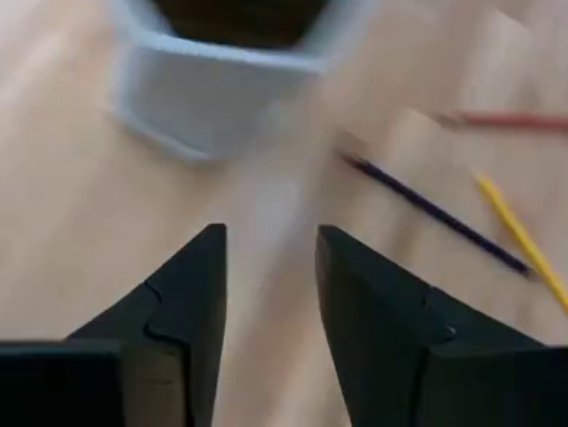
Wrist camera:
Along the gripper's pointing direction, would the yellow stick at (489, 189) lie beyond a 500 millimetres advance? (Y/N) -> N.
How far into the scene is the dark pencil at (355, 161), counting from the camera? -> 361 millimetres.
Does the end effector need a leftward or rightward shift to align with the dark pencil at (355, 161)? -> Right.
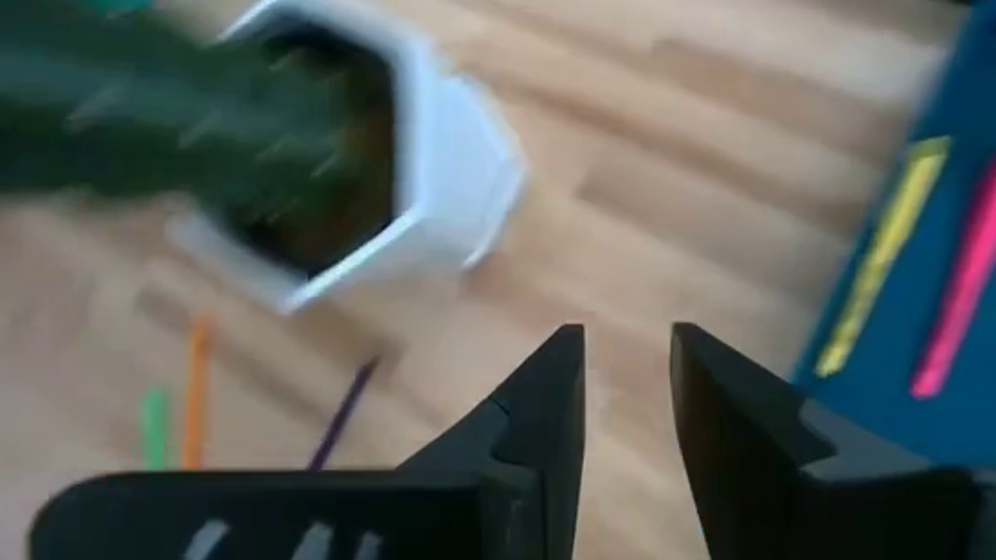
Along the gripper's pointing direction, would the yellow pen at (930, 150) lie beyond a 300 millimetres advance? (Y/N) -> N.
Does the end effector need a leftward or rightward shift to align with the yellow pen at (930, 150)? -> Right.
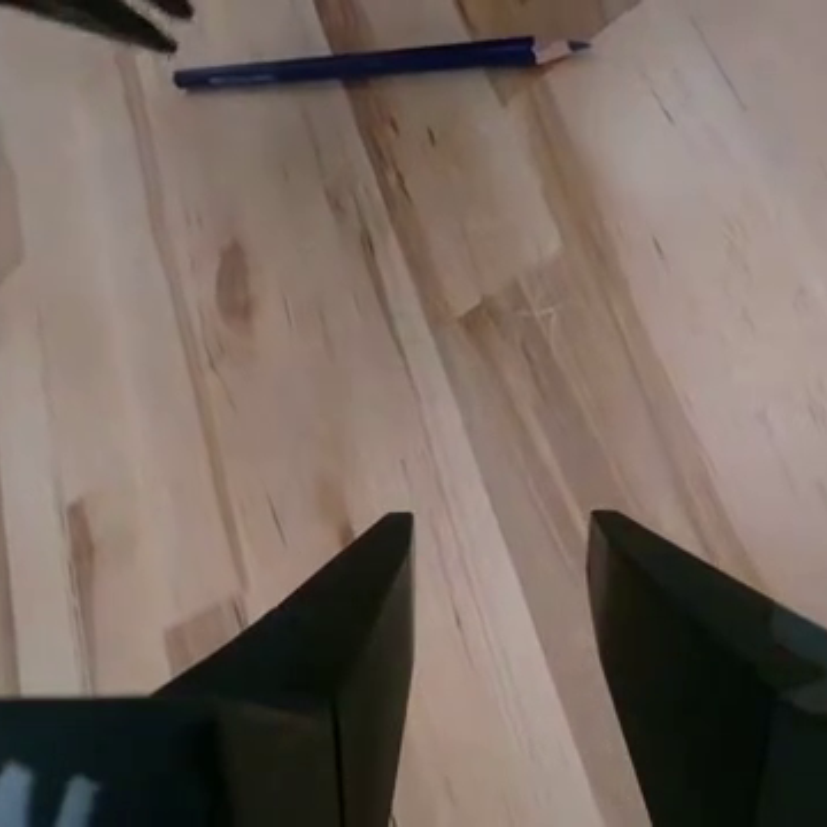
Along the gripper's pointing direction, would the dark pencil at (513, 49) lie beyond a 70 millimetres advance? (Y/N) -> Y.
Does the end effector need a leftward or rightward shift to align with the dark pencil at (513, 49)? -> Right.
